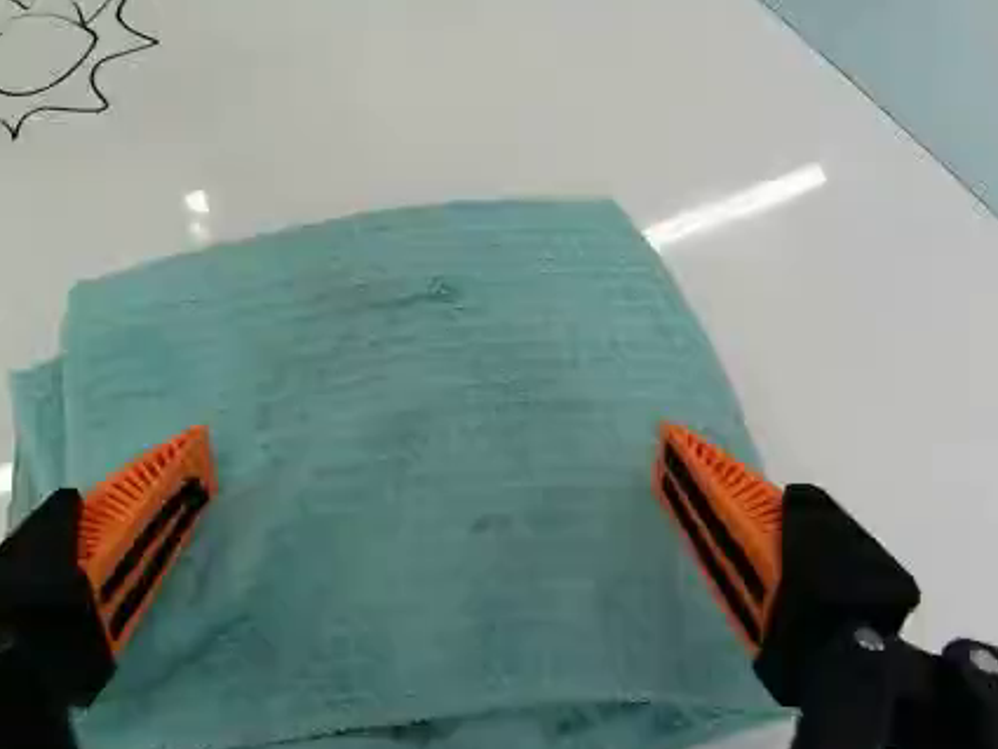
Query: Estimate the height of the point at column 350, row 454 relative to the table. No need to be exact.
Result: 2 centimeters
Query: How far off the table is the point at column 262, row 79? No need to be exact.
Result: 0 centimeters
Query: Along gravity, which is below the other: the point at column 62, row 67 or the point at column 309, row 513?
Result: the point at column 62, row 67
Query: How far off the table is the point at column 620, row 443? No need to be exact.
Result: 2 centimeters
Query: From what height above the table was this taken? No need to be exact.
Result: 21 centimeters
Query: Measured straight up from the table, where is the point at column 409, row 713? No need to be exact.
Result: 2 centimeters
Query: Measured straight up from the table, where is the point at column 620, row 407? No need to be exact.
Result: 2 centimeters
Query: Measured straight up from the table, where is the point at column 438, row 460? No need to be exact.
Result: 2 centimeters
